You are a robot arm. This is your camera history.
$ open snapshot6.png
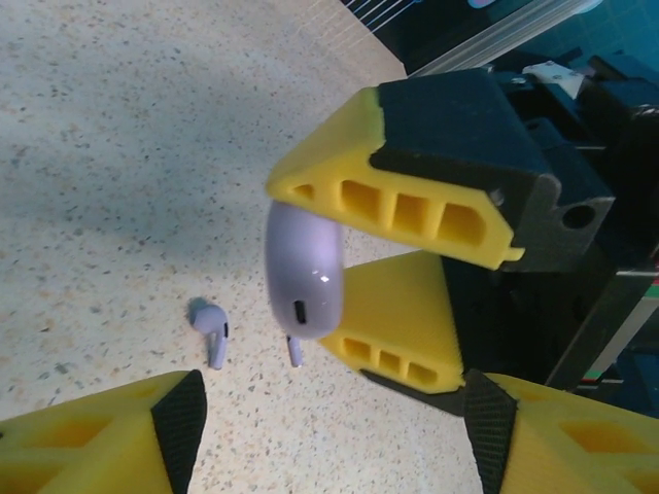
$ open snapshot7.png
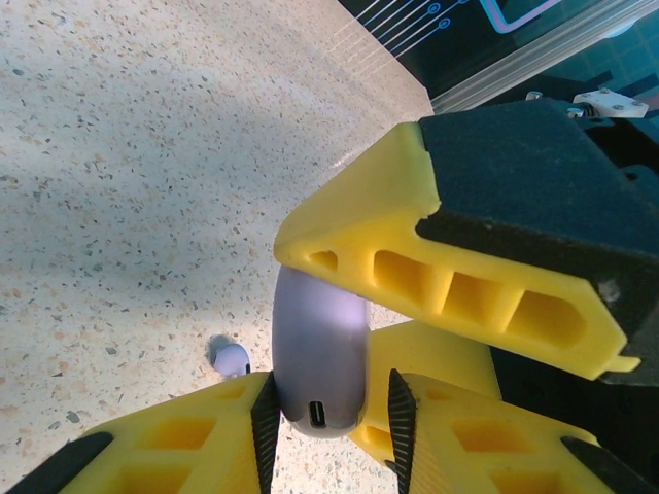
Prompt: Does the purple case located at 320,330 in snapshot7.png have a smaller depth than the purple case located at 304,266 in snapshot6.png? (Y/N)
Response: Y

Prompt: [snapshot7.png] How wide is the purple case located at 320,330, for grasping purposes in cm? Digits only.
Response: 2.0

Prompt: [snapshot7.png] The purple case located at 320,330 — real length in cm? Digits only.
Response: 3.3

